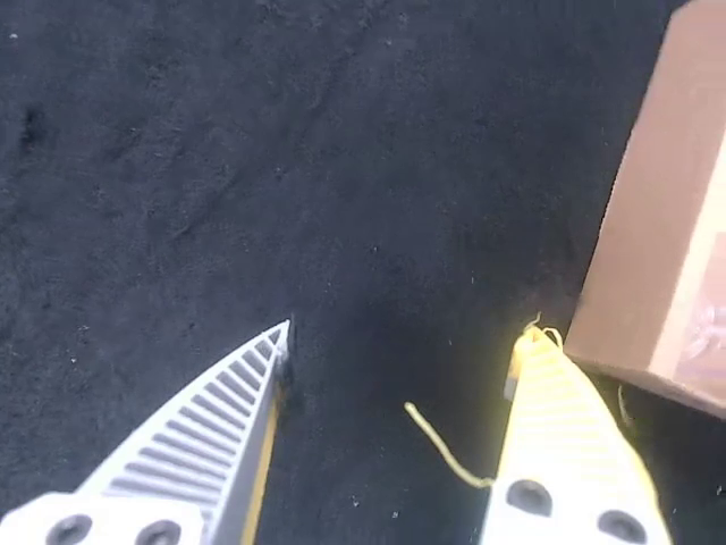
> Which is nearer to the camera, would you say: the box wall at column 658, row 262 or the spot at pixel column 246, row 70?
The box wall at column 658, row 262
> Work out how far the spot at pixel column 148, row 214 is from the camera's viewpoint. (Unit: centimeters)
About 18.5 centimeters
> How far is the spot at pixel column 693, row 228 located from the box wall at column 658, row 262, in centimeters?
About 1.5 centimeters
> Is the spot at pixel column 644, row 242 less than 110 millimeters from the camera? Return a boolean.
False
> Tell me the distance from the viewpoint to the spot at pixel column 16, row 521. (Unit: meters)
About 0.068 meters
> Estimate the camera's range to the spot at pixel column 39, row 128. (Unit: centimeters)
About 18.3 centimeters
